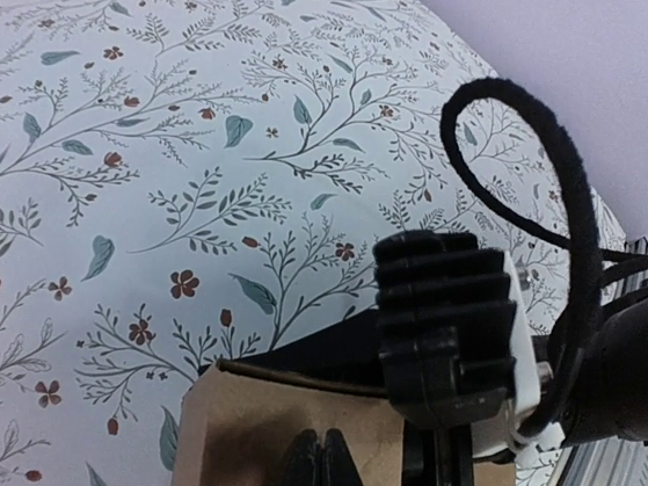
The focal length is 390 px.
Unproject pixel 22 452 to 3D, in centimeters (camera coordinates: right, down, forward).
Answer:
(-14.1, 9.9, 13.0)

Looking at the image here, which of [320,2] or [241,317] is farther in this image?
[320,2]

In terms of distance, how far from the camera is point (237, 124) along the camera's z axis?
271mm

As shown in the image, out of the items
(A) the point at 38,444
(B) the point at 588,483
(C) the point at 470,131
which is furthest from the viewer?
(C) the point at 470,131

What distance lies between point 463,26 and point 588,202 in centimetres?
64.8

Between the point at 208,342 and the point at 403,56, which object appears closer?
the point at 208,342

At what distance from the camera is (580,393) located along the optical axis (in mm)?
128

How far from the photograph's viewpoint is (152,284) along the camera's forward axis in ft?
0.645

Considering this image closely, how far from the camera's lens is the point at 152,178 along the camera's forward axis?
0.737ft

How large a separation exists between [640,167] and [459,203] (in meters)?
0.402

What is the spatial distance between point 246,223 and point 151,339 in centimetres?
9.0

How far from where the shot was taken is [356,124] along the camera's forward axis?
0.322 m

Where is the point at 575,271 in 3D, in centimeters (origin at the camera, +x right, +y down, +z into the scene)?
(4.8, 0.5, 6.5)

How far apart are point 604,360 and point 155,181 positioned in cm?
24.6

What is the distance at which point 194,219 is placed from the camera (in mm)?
224

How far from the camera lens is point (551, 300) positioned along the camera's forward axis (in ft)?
1.067

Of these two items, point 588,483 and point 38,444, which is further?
point 588,483

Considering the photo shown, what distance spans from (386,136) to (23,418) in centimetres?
32.7

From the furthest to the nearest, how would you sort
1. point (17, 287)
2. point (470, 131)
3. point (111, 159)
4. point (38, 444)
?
point (470, 131) > point (111, 159) > point (17, 287) > point (38, 444)

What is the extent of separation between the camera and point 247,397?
97 mm

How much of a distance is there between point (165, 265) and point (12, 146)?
13.3 centimetres

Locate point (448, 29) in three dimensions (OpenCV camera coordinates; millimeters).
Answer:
(192, -330, 531)

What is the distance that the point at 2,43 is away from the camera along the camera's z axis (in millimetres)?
219
